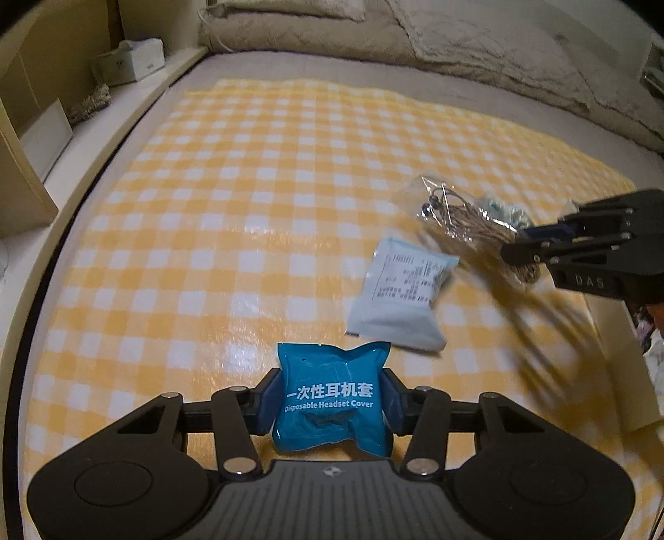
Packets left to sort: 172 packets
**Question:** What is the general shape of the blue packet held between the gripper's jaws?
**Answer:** Roughly rectangular

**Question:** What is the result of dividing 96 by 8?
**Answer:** Dividing 96 by 8 gives 12.

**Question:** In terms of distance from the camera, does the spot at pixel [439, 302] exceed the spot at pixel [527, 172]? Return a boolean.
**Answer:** false

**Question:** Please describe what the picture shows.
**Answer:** A black robotic gripper holds a small blue packet above a yellow and white checked cloth, with a pale packet, a clear plastic bag and another black gripper nearby.

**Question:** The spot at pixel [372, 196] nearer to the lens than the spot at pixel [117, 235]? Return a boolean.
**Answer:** false

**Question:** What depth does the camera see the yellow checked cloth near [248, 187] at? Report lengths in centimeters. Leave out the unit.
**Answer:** 28.1

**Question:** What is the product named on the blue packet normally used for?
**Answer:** It is normally used to cover the ear pads of a headset so that they stay hygienic.

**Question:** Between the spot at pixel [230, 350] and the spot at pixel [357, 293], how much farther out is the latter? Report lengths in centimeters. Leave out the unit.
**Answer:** 3.7

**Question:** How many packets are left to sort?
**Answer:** 172 packets

